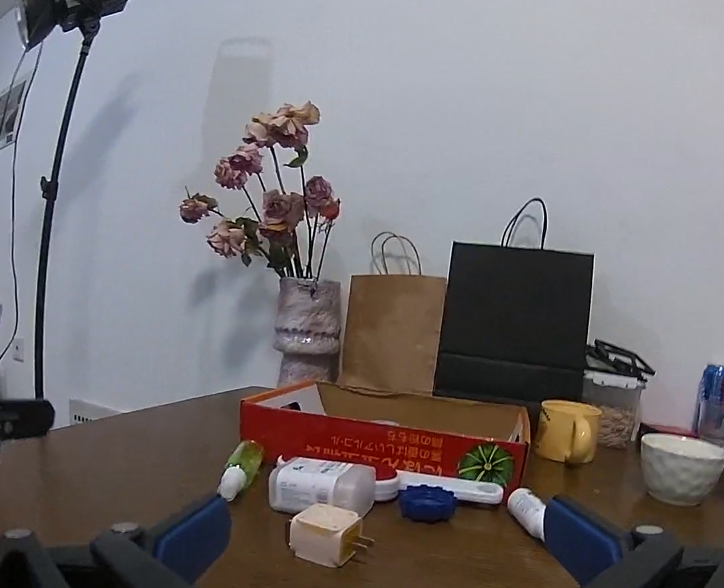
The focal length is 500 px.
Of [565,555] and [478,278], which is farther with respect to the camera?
[478,278]

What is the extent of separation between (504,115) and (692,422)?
27.78 inches

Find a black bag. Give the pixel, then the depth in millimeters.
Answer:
[515, 321], 801 millimeters

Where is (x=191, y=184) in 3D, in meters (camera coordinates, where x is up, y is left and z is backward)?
(0.298, 0.442, -1.225)

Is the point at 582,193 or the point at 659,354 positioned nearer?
the point at 659,354

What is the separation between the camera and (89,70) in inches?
58.02

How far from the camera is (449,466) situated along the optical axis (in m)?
0.48

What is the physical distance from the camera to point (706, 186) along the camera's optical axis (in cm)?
77.9

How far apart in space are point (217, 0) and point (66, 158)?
2.406 feet

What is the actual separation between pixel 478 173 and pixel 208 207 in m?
0.56

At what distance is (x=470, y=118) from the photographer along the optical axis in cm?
96.4

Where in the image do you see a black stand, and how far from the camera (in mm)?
[46,221], 958 mm

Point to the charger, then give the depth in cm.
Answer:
[325, 533], 32.2 cm

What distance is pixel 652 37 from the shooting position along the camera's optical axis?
0.83 meters

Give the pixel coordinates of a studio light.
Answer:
(75,2)

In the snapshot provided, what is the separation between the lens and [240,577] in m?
0.29

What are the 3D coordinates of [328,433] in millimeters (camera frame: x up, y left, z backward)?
(-150, 37, -519)

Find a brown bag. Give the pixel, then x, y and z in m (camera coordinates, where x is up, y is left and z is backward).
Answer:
(393,335), at (-0.077, -0.058, -0.924)

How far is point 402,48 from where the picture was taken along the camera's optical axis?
103.2 centimetres

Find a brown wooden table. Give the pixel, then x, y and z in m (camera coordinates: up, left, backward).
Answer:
(455, 575), at (-0.203, -0.067, -0.315)

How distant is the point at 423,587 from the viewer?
0.30m

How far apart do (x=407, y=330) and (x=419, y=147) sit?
387mm

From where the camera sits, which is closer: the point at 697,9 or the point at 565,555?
the point at 565,555
